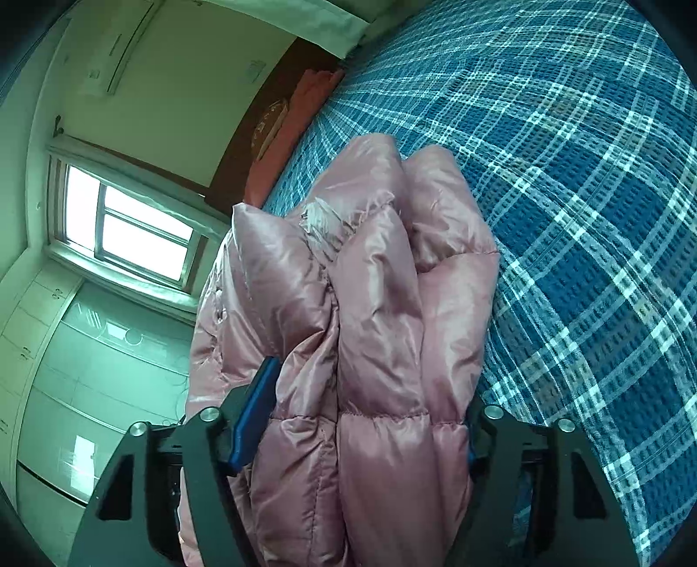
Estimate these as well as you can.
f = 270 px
I need to know: is point (436, 490) over 10 cm from the camera?
(A) Yes
(B) No
(B) No
Point (436, 490) and point (384, 411): distance?
(A) 13.9 cm
(B) 6.8 cm
(C) 28.7 cm
(D) 3.3 cm
(D) 3.3 cm
How far into the scene is point (181, 394), counting from the camera?
(A) 90.7 cm
(B) 397.1 cm
(C) 189.7 cm
(C) 189.7 cm
need distance point (416, 352) to point (161, 331)
(A) 190.7 cm
(B) 288.0 cm
(B) 288.0 cm
Looking at this photo, is point (145, 294) or point (384, 411) farther from where the picture was taken?
(A) point (384, 411)
(B) point (145, 294)
(B) point (145, 294)
Can you tell me which is farther away, point (161, 331) or point (416, 352)?
(A) point (416, 352)
(B) point (161, 331)
(B) point (161, 331)
Length of the straight line joining point (145, 294) and point (181, 394)?
(A) 147.7 cm
(B) 102.6 cm
(B) 102.6 cm
